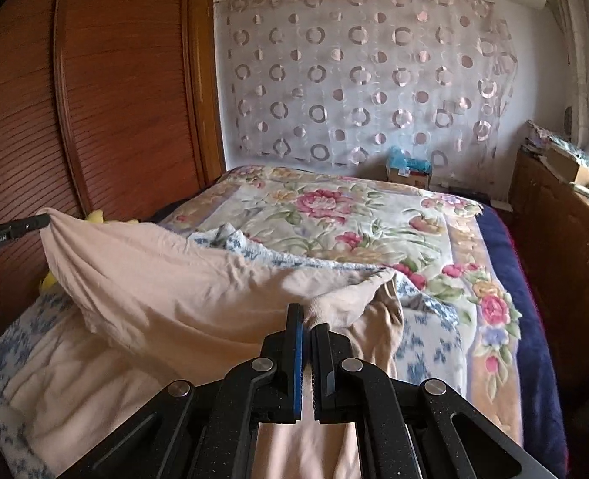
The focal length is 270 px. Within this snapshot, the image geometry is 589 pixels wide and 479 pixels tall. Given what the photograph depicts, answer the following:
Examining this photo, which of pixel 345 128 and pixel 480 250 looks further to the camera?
pixel 345 128

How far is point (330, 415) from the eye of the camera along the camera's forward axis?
67mm

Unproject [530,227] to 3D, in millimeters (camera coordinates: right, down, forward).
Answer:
(1481, -81, 1224)

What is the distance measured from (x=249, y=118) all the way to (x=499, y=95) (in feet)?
6.78

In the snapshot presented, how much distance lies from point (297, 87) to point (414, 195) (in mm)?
1273

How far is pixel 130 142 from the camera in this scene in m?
0.91

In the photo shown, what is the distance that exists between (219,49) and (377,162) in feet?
5.56

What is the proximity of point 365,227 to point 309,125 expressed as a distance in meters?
1.31

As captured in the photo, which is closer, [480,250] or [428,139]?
[480,250]

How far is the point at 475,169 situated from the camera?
5.740ft

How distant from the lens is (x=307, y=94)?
1.93 metres

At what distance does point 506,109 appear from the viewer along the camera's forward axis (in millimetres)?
1401

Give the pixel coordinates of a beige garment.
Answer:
(185, 287)

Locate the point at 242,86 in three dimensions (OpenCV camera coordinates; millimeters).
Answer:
(-458, -1308, 2042)

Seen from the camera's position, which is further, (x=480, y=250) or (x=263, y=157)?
(x=263, y=157)

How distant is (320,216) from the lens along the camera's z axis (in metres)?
1.19

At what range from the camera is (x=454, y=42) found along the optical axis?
1.30 metres

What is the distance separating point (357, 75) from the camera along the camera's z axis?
1.72 meters

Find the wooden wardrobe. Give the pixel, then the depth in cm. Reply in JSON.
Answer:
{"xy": [102, 91], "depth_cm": 70.3}
